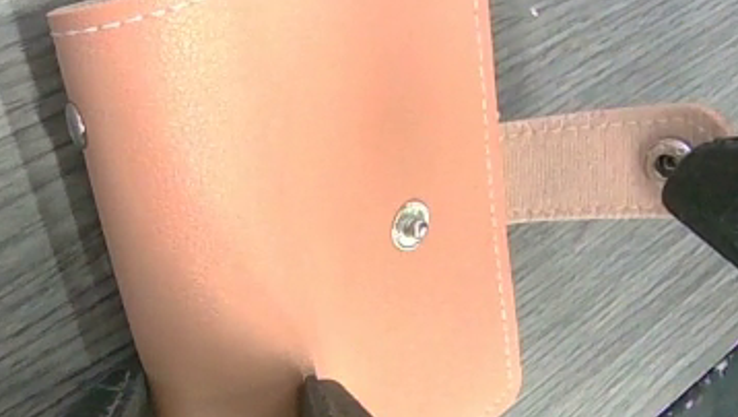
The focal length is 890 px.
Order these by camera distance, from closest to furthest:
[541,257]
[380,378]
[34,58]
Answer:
[34,58]
[380,378]
[541,257]

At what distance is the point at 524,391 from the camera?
0.219 meters

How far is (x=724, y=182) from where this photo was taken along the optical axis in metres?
0.164

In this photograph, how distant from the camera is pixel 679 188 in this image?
17.0 centimetres

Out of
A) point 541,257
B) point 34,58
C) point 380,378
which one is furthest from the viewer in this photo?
point 541,257

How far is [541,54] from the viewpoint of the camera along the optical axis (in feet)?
0.667

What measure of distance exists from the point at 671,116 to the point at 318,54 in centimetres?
7.0

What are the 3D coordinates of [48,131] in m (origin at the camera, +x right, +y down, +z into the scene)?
(-0.048, -0.012, 0.130)

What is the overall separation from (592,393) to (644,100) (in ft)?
0.245

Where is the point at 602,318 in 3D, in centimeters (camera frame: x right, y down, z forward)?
(5.8, 2.9, 23.6)

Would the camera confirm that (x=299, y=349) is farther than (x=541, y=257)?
No

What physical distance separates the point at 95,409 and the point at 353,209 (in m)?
0.053

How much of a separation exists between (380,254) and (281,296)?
22 millimetres

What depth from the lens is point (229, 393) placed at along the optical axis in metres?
0.138

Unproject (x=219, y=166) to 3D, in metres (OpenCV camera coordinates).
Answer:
(-0.022, -0.006, 0.127)

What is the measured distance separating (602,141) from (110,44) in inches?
3.77

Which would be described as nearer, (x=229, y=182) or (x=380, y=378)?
(x=229, y=182)

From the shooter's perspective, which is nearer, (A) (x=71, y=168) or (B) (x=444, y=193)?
(A) (x=71, y=168)

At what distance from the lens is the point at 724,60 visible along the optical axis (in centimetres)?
25.3

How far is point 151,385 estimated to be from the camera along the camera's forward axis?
13.9 cm

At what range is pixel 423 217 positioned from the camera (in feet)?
0.519

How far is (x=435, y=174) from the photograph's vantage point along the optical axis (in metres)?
0.159

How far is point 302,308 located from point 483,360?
0.168 feet
